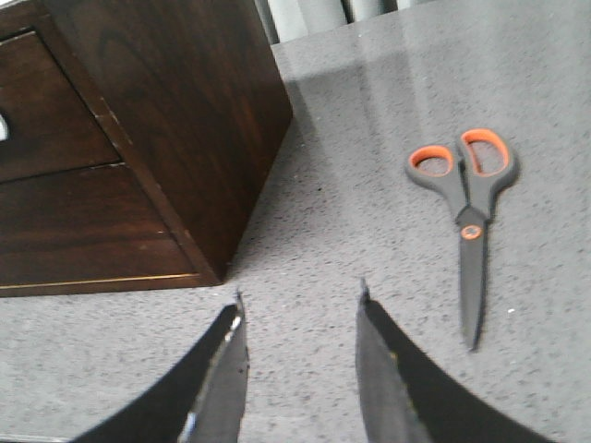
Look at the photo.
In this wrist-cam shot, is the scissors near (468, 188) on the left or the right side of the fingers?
right
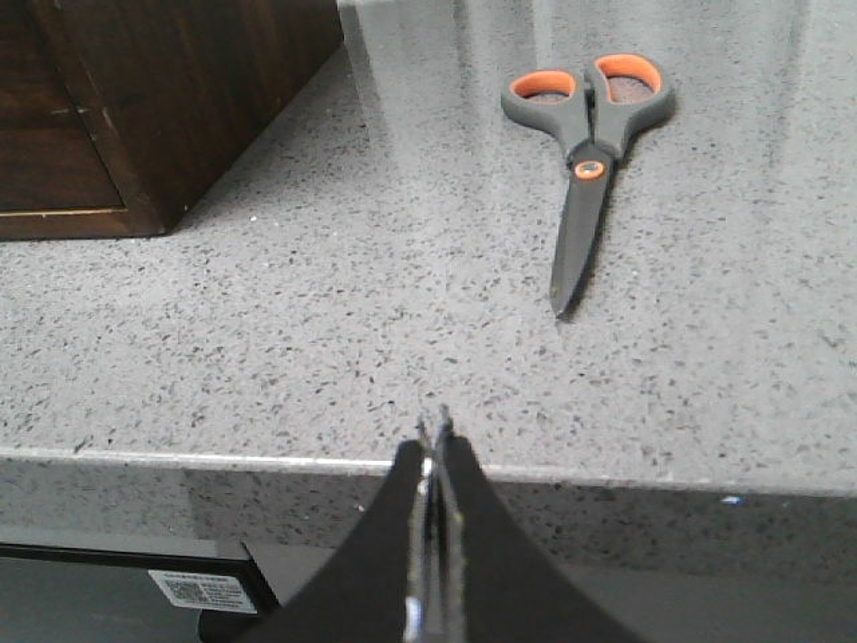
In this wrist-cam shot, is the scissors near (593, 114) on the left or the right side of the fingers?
right
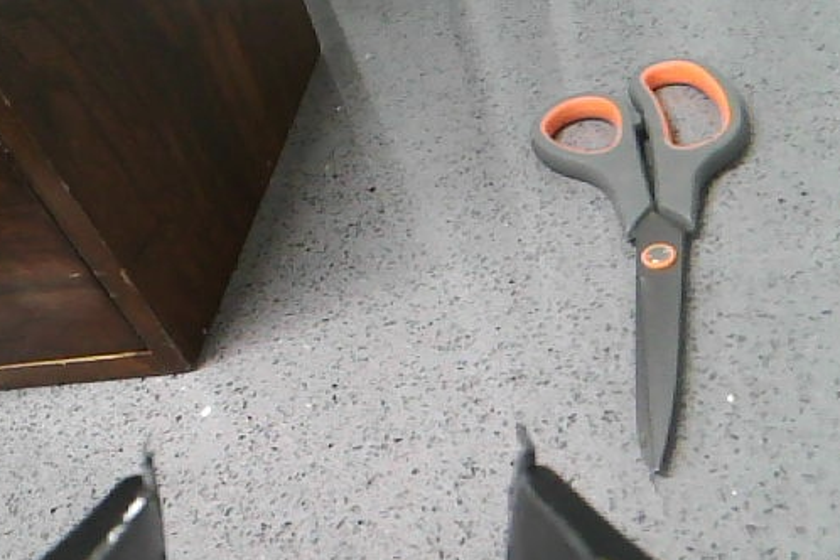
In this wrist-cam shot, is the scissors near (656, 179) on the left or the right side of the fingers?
right
